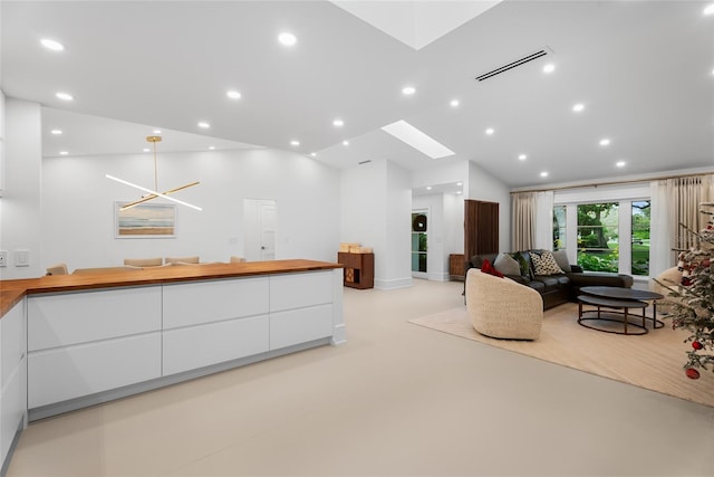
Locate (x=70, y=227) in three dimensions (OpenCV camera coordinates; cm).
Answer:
(-496, -19, 562)

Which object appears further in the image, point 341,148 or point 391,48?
point 341,148

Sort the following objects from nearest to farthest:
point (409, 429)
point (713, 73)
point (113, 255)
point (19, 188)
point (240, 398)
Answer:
1. point (409, 429)
2. point (240, 398)
3. point (19, 188)
4. point (713, 73)
5. point (113, 255)

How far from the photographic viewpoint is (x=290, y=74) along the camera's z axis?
2803mm

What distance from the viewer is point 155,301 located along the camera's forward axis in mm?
2525

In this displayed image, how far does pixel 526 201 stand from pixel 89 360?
8.24 metres

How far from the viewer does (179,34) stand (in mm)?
2217

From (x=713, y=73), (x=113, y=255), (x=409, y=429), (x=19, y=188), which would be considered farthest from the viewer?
(x=113, y=255)

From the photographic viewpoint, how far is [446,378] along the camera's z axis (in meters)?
2.80

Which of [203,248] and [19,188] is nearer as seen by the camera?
[19,188]

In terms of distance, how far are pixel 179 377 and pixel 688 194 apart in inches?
320

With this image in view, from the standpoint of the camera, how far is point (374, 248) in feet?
24.6

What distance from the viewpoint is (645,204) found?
6508mm

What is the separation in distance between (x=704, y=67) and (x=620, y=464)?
14.4 ft

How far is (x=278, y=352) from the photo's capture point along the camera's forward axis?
10.8ft

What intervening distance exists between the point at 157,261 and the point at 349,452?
552cm

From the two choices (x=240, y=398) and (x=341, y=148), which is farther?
(x=341, y=148)

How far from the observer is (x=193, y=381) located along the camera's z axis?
2.74 metres

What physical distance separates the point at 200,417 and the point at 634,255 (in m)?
8.17

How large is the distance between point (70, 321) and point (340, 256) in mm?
5957

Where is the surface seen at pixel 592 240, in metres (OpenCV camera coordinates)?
(5.26, 0.05, 7.23)

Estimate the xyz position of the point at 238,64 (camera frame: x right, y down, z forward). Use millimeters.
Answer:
(-961, -1407, 2619)

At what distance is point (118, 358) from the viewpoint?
2.38 m
